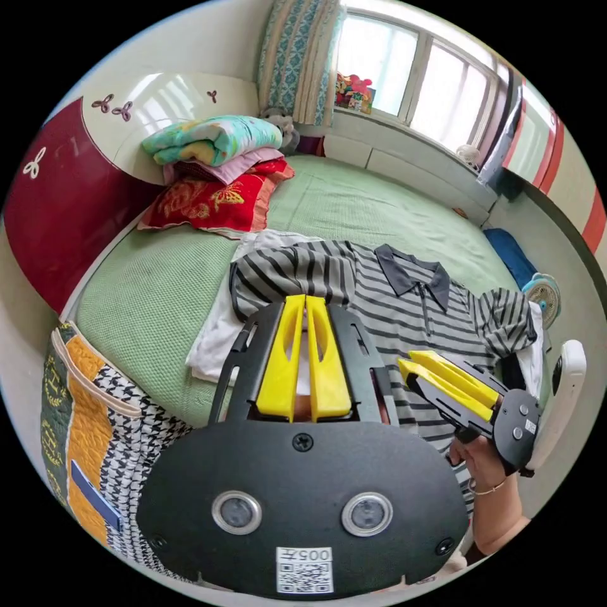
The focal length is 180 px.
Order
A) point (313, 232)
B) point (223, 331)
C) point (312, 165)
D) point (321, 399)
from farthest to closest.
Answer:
point (312, 165)
point (313, 232)
point (223, 331)
point (321, 399)

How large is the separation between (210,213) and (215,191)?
0.076 meters

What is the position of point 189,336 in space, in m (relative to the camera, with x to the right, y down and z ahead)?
(-0.221, 0.053, 0.289)

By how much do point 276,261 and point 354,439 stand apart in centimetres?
34.5

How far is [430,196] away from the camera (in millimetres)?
1152

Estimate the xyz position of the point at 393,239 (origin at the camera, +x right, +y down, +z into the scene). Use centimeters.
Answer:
(31.2, -24.9, 56.4)

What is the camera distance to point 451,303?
0.441m

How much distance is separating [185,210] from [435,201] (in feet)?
5.778

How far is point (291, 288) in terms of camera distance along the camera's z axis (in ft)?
1.106

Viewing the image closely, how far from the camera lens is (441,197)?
1.137m

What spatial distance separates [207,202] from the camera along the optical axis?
42.9cm

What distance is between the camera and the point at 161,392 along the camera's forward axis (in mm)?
233

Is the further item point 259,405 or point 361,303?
point 361,303

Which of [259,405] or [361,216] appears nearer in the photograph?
[259,405]

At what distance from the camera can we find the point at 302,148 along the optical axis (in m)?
1.069

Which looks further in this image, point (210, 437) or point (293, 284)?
point (293, 284)

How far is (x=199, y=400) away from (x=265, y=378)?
273 millimetres

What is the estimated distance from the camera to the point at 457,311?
1.405 ft

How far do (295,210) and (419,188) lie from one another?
1.368m

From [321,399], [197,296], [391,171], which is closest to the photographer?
[321,399]

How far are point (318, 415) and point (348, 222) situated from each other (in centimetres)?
64.2

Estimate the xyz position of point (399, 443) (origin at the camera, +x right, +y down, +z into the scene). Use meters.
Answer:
(0.032, 0.046, 0.045)

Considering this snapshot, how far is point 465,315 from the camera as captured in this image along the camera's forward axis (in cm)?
42.6
